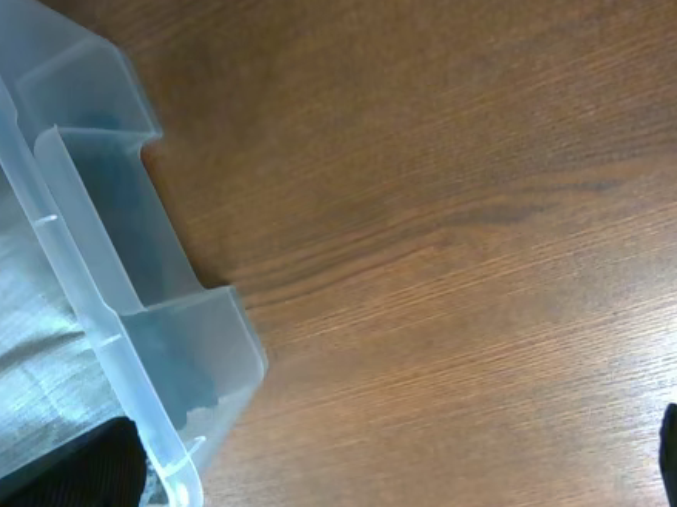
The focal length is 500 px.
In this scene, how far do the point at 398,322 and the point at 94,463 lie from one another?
240mm

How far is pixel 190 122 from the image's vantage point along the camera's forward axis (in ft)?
1.056

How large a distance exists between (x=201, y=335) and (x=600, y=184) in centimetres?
24.4

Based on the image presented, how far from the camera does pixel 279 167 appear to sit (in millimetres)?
312

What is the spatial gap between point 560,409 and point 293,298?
0.178m

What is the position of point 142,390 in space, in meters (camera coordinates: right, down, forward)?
(-0.078, 0.055, 0.205)

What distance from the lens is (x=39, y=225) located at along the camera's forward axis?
0.197m

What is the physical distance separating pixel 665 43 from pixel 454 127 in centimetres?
11.8

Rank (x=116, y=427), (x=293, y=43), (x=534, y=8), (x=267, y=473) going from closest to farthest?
(x=116, y=427)
(x=534, y=8)
(x=293, y=43)
(x=267, y=473)

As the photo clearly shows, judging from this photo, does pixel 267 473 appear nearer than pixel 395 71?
No

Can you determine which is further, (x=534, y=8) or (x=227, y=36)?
(x=227, y=36)

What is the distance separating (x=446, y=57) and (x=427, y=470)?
255 millimetres

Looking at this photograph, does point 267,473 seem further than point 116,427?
Yes

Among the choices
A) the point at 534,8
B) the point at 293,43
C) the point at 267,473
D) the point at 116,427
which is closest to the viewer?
the point at 116,427

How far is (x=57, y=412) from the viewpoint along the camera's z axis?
0.811 feet

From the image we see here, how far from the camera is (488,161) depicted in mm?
282

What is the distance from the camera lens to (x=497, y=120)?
278 mm

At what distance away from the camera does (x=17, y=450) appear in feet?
0.838

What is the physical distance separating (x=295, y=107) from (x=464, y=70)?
0.102 meters

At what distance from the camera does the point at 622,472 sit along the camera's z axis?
0.945 feet

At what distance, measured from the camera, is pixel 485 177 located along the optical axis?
0.931 ft

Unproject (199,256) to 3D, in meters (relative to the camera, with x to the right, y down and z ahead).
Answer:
(-0.089, 0.002, 0.334)

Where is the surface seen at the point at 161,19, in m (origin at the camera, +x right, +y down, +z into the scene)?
(-0.108, -0.144, 0.317)
